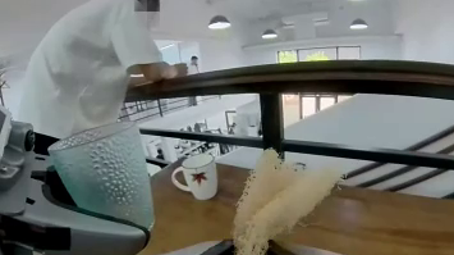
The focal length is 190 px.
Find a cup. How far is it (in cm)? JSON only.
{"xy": [197, 169], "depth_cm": 40.2}
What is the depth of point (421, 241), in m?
0.25
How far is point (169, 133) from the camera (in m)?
0.85
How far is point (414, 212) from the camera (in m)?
0.32
